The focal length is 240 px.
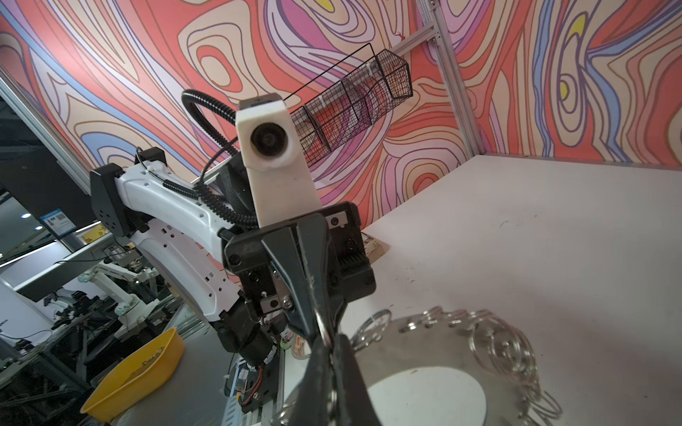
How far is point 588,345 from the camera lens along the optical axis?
0.26 meters

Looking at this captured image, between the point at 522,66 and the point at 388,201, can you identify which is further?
the point at 388,201

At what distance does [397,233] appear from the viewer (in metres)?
0.63

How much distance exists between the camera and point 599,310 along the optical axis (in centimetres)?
27.8

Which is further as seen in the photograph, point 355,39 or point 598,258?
point 355,39

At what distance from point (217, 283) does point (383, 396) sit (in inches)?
12.53

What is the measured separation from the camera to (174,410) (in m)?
0.52

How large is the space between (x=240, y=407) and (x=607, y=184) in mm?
748

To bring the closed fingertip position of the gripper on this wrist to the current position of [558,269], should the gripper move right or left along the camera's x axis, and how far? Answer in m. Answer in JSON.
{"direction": "right", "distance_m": 0.326}

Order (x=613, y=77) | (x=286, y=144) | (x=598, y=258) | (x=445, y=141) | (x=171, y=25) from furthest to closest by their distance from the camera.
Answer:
(x=445, y=141) > (x=171, y=25) > (x=613, y=77) > (x=598, y=258) > (x=286, y=144)

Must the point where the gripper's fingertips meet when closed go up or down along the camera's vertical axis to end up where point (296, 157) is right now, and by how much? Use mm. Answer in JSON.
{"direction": "up", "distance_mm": 86}

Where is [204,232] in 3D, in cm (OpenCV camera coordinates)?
(-16.4, 2.5, 31.5)

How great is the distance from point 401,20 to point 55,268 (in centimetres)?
119.3

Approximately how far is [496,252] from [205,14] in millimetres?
809

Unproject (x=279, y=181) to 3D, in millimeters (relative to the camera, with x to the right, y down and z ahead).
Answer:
(-37, -21, 172)

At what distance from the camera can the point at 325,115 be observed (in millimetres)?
662

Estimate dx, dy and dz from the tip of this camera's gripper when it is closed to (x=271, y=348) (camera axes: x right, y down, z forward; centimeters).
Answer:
(-12.0, 20.9, 39.5)

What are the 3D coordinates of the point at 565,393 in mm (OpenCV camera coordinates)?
(236, 168, 238)

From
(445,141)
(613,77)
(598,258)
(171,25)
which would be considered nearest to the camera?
(598,258)

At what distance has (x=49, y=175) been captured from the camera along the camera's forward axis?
2.130ft

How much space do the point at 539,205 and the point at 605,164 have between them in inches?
5.96

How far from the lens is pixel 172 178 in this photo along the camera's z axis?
0.33 m

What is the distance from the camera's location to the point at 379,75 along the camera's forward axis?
658mm

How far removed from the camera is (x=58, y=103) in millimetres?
584

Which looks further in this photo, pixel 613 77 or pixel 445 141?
pixel 445 141

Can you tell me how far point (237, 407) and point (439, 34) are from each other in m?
0.96

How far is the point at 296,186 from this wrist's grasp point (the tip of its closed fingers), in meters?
0.11
